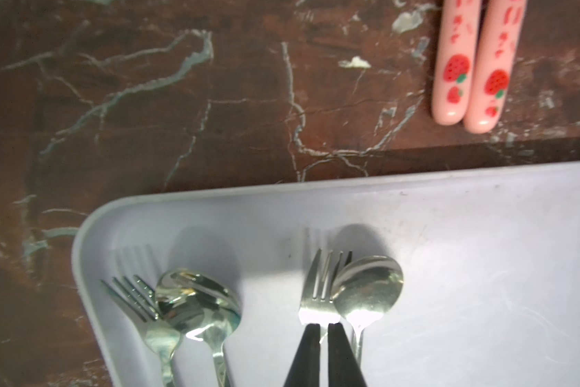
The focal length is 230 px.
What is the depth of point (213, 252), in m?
0.118
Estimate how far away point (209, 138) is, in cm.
10.8
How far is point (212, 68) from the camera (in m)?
0.101
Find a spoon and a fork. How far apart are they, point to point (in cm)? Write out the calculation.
Spoon: at (368, 283), depth ≈ 11.1 cm
Fork: at (161, 337), depth ≈ 12.6 cm
Offset across the image ≈ 11.5 cm
Depth offset = 12.6 − 11.1 = 1.5 cm
Straight-line distance = √(offset across the image² + depth offset²) = √(11.5² + 1.5²) = 11.6 cm
